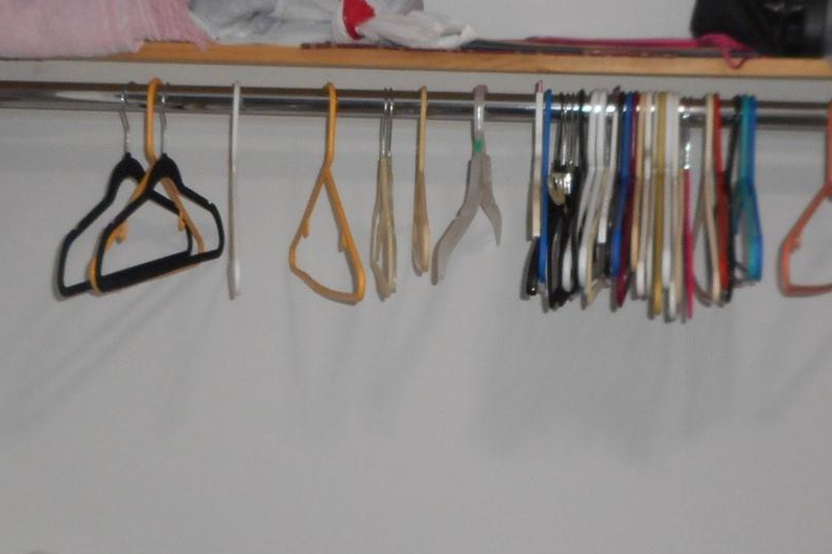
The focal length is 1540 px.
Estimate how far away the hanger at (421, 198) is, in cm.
173.7
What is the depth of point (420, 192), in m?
1.73
